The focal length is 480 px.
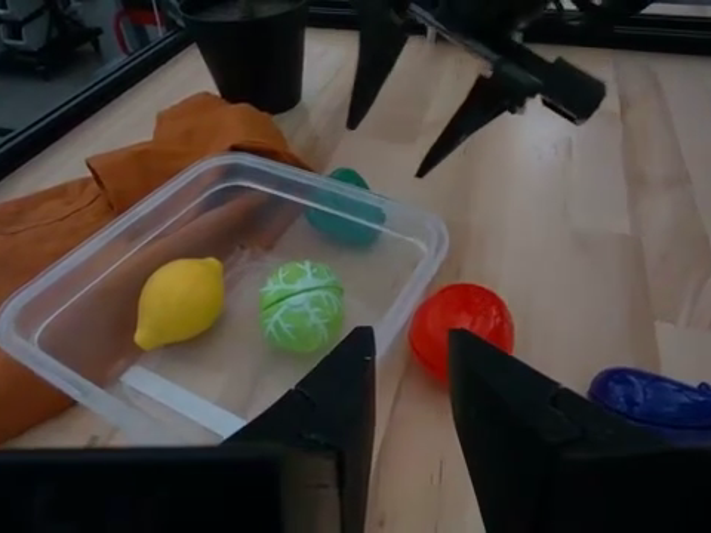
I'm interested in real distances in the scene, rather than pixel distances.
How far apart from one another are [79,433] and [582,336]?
0.934ft

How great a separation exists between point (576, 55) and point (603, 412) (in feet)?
2.023

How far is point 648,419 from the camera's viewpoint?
0.215 m

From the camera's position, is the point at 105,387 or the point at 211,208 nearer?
the point at 105,387

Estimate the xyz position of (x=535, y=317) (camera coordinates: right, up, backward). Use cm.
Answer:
(11.1, -3.1, -29.1)

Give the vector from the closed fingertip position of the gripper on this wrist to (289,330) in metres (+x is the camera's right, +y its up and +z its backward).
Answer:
(-0.047, -0.013, -0.141)

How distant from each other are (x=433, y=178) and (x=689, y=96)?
12.26 inches

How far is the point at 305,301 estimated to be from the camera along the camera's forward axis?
9.90 inches

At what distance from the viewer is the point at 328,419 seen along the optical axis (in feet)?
0.213

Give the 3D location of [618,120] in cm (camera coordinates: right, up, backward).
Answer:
(25.4, 14.1, -45.5)

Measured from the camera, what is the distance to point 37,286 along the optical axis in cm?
23.5

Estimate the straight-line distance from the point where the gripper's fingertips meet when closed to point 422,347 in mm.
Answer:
141

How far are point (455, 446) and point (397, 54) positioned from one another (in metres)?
0.242

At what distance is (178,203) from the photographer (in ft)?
0.958

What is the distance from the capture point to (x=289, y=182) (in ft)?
0.959

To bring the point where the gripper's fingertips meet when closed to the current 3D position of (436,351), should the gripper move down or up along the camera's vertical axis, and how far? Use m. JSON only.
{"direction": "down", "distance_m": 0.023}

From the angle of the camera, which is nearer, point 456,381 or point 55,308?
point 456,381

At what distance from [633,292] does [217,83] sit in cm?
41.1

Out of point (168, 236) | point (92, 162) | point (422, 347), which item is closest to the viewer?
point (422, 347)

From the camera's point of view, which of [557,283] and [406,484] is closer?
[406,484]

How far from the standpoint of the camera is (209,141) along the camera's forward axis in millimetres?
361

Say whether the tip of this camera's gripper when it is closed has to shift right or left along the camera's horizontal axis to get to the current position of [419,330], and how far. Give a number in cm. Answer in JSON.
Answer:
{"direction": "right", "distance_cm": 2.0}

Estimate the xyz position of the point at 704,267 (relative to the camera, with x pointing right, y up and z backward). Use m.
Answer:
(0.235, -0.001, -0.313)

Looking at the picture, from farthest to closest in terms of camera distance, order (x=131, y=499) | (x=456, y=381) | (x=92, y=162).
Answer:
1. (x=92, y=162)
2. (x=456, y=381)
3. (x=131, y=499)

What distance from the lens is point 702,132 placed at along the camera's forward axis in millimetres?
433

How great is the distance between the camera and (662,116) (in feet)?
1.498

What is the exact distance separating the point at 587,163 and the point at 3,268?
0.444 meters
